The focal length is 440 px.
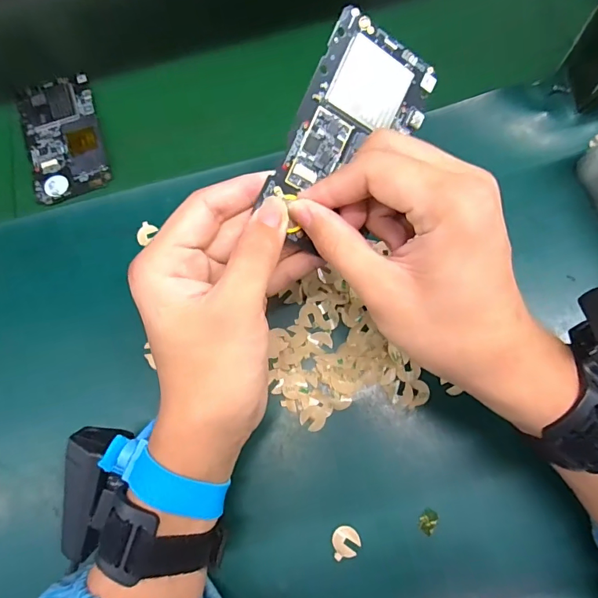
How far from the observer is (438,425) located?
0.974ft

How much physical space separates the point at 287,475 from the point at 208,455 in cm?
9.4

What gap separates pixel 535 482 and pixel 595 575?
0.190 feet

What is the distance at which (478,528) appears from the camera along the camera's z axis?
10.86 inches

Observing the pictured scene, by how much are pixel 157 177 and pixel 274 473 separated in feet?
0.84

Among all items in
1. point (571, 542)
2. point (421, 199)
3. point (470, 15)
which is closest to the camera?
point (421, 199)

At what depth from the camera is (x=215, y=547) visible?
0.764ft

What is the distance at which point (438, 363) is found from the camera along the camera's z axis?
0.22m

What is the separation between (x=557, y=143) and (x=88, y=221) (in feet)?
1.22

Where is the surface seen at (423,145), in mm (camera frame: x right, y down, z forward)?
(60, -74, 214)

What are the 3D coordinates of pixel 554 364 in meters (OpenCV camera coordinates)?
(0.124, 0.032, 0.215)

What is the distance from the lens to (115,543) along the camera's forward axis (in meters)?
0.22

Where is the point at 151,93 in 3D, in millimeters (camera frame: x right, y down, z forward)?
(-135, -188, 406)

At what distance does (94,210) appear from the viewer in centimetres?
35.6

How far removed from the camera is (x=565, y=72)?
1.114 ft

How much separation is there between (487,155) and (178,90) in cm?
27.8

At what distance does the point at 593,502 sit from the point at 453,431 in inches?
3.21

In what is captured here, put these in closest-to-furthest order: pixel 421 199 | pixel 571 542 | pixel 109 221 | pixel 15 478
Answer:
pixel 421 199 < pixel 571 542 < pixel 15 478 < pixel 109 221

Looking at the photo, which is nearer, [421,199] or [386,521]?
[421,199]

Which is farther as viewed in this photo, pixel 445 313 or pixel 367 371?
pixel 367 371

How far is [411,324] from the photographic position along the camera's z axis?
0.693ft

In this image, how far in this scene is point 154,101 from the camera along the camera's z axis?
40.1 cm

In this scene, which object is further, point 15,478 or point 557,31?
point 557,31
